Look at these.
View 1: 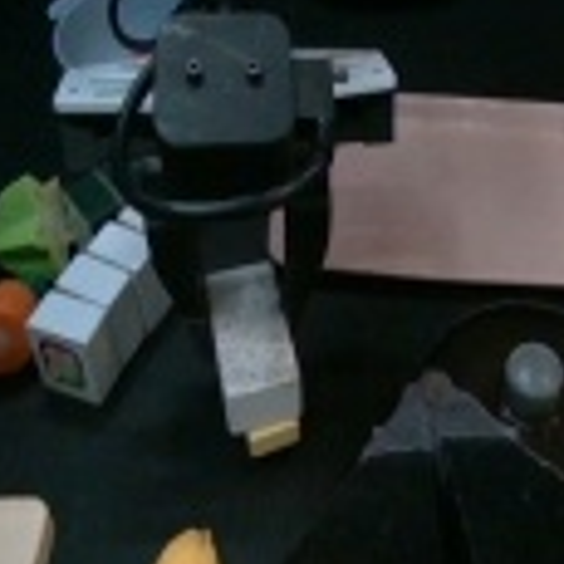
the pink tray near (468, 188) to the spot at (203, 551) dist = 25.4 cm
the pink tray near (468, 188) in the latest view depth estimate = 48.9 cm
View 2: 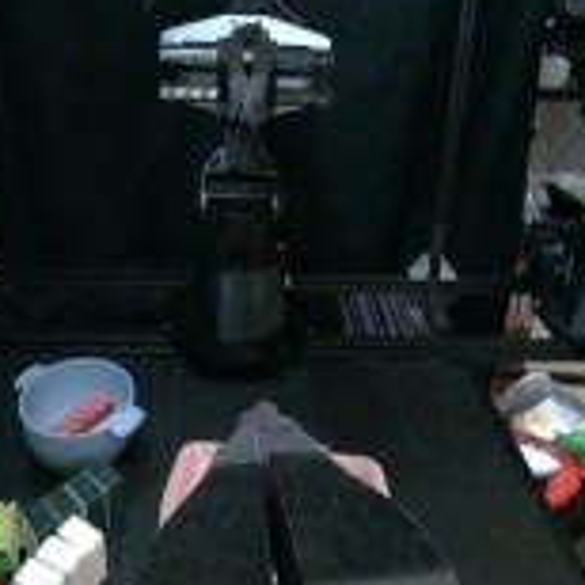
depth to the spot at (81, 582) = 45.3 cm
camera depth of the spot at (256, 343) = 73.4 cm
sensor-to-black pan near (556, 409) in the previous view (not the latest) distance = 33.5 cm
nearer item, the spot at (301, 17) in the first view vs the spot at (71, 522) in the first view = the spot at (71, 522) in the first view
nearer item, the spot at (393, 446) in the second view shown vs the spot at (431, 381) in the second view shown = the spot at (393, 446) in the second view shown
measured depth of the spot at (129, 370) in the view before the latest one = 43.6 cm
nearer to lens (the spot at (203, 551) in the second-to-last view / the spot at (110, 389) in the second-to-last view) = the spot at (203, 551) in the second-to-last view
